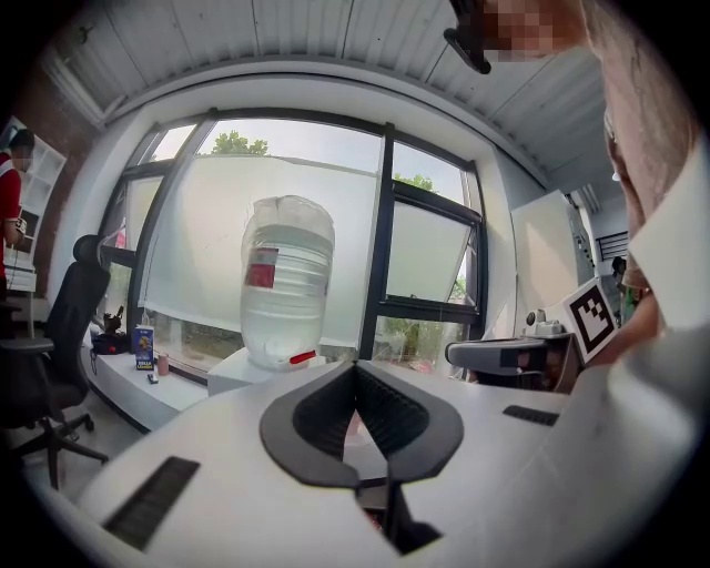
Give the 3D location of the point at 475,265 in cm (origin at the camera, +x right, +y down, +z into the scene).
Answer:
(99.9, -13.0, 119.5)

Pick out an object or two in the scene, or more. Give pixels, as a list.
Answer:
- big see-through water bottle [287,277]

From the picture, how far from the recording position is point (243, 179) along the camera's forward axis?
0.950m

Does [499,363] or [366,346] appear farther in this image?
[366,346]

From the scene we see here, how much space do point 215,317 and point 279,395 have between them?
3.788 feet

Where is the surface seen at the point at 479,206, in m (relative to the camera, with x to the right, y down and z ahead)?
(1.122, -0.664, 1.210)

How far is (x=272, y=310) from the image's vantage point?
1.221 ft

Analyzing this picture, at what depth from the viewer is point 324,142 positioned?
3.581 feet

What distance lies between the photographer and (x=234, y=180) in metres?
0.938

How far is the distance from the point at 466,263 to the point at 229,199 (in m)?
1.903

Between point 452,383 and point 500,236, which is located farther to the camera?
point 500,236

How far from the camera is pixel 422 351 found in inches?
47.58

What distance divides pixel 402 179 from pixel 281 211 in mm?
1159

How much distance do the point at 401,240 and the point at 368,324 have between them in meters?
0.609

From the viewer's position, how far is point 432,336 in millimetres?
1219

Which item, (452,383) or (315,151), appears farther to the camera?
(315,151)

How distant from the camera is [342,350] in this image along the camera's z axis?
998 mm

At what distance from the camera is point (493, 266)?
3.585 ft
